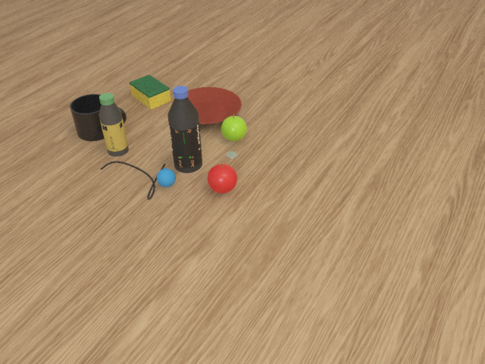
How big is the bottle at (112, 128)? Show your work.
True size: about 14.7 cm
Edge pixels: (105, 93), (119, 156)
Size in the image = sqrt((119 - 105)^2 + (156 - 93)^2) = 65 px
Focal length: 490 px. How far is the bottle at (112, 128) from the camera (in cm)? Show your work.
Depth = focal length * true size / size in the image = 490 * 14.7 / 65 = 110.8 cm
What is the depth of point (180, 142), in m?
1.021
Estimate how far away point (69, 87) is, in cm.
136.5
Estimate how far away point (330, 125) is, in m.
1.207
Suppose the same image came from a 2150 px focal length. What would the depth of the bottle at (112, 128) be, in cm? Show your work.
Depth = focal length * true size / size in the image = 2150 * 14.7 / 65 = 486.2 cm
